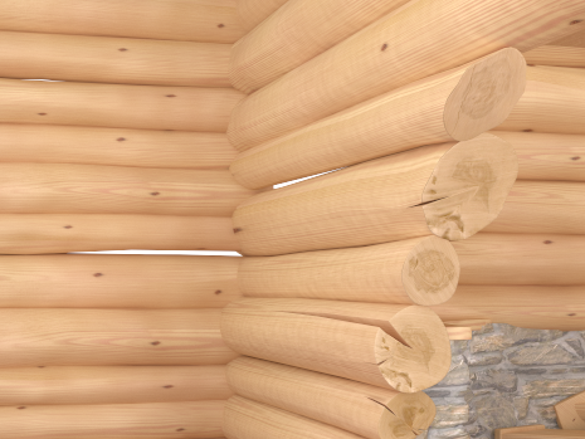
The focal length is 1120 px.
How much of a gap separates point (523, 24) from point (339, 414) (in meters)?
2.60

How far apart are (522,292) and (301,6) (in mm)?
2383

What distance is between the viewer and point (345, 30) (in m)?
6.71

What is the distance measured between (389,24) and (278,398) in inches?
110

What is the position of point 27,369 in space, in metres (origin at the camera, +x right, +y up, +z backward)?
(-2.00, -1.13, -8.27)

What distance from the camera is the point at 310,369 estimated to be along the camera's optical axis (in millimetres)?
7048

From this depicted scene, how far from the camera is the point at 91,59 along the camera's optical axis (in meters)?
8.41

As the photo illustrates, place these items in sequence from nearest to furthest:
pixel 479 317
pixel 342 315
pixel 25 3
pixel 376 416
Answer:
pixel 376 416 → pixel 342 315 → pixel 479 317 → pixel 25 3

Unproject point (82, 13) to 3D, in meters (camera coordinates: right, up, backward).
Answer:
(-1.58, 1.54, -8.40)

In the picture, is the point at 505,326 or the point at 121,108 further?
the point at 121,108

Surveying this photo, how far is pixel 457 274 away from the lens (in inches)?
229

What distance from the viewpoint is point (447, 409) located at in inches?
234

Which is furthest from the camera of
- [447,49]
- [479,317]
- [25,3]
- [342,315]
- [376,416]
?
[25,3]

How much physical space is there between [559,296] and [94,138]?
3583 mm

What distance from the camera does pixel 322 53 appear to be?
6955mm

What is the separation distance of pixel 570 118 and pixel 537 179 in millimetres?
444

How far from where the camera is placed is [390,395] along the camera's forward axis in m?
5.88

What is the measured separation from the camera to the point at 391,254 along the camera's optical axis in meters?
5.92

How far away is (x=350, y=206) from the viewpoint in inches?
252

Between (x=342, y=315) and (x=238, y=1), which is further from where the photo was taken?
(x=238, y=1)

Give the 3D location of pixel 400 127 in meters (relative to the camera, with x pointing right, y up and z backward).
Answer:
(0.54, 0.46, -5.70)

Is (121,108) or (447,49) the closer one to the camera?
(447,49)

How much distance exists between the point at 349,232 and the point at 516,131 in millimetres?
1653
